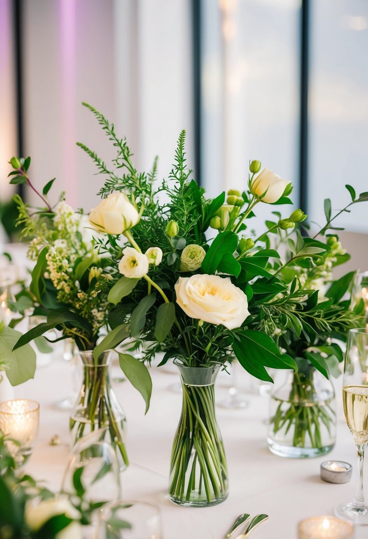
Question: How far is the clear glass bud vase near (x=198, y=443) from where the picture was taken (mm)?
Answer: 1001

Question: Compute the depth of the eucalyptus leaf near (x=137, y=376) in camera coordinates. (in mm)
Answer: 1009

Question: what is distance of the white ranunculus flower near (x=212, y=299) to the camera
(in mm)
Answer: 907

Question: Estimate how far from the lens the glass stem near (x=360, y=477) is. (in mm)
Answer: 985

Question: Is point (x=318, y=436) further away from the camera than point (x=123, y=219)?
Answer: yes

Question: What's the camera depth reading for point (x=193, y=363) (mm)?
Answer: 999

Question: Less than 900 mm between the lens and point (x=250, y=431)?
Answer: no

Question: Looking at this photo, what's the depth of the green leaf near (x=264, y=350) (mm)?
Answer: 970

